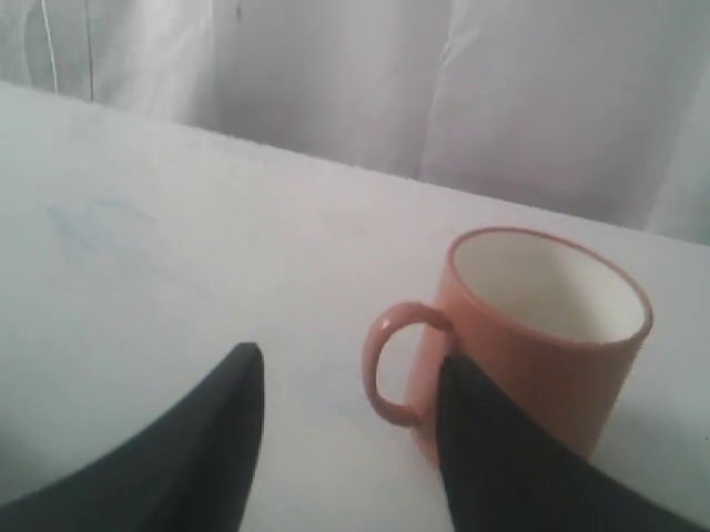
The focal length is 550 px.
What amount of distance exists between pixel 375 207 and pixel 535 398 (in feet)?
0.909

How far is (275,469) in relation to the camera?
239mm

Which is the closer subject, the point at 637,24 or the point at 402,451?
the point at 402,451

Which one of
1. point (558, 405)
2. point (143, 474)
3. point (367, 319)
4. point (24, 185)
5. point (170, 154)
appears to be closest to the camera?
point (143, 474)

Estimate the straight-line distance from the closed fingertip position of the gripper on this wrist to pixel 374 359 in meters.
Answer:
0.104

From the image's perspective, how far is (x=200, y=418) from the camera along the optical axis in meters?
0.083

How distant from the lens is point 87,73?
2.189ft

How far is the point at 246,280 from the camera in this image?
1.152 ft

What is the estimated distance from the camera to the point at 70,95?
0.689 meters

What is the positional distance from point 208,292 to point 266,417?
10.3 cm

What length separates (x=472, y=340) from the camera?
211mm

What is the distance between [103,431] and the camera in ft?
0.805

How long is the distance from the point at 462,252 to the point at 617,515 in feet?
0.590

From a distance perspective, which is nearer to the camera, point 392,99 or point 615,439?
point 615,439

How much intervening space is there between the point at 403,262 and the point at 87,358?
0.212 m

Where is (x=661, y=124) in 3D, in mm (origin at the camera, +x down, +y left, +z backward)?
(-115, -300, -538)

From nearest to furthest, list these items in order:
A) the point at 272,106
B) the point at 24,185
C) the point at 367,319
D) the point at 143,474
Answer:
1. the point at 143,474
2. the point at 367,319
3. the point at 24,185
4. the point at 272,106

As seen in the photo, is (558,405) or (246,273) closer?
(558,405)

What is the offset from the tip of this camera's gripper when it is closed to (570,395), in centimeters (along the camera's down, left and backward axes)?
(2.5, -8.1, -8.4)

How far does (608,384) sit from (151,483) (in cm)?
18.9

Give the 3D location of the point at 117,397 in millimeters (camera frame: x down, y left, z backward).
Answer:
(73, 112, -262)

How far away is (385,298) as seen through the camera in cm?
35.5

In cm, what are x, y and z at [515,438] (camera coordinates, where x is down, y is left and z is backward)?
(3.0, -2.5, -8.4)

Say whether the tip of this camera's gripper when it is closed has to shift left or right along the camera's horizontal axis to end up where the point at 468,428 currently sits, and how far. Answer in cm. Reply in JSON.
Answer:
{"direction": "right", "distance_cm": 2.0}

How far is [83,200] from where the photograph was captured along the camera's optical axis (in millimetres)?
408

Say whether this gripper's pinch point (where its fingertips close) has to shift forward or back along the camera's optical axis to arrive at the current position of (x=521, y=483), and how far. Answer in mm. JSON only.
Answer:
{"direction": "back", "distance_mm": 48}

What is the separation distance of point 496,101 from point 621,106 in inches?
4.66
